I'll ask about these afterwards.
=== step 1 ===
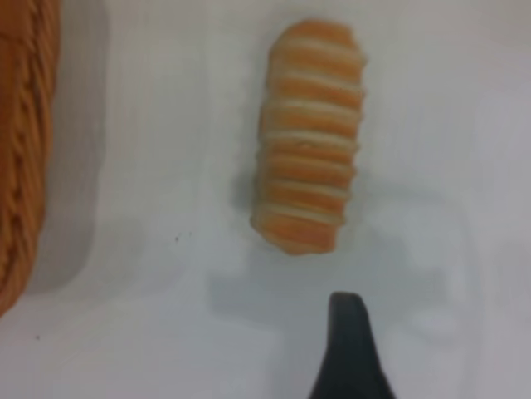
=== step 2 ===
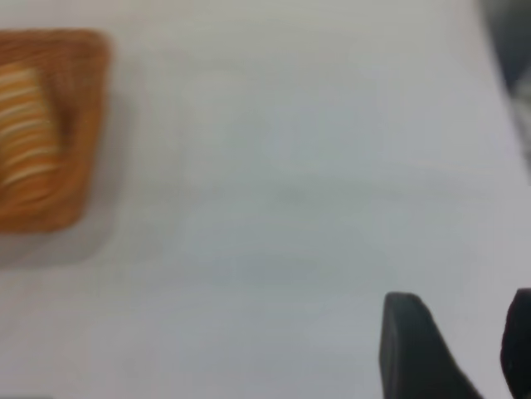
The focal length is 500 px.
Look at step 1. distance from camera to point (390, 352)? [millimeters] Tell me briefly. Depth: 338 mm.
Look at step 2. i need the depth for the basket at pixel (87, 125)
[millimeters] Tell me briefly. Around 432 mm.
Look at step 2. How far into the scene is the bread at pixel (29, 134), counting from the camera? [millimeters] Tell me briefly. 456 mm.
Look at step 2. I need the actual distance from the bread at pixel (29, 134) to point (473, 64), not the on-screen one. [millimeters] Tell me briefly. approx 480 mm
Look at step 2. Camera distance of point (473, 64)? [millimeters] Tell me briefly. 587 mm from the camera.
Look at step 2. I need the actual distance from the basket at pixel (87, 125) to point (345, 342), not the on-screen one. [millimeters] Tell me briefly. About 285 mm, straight-line.
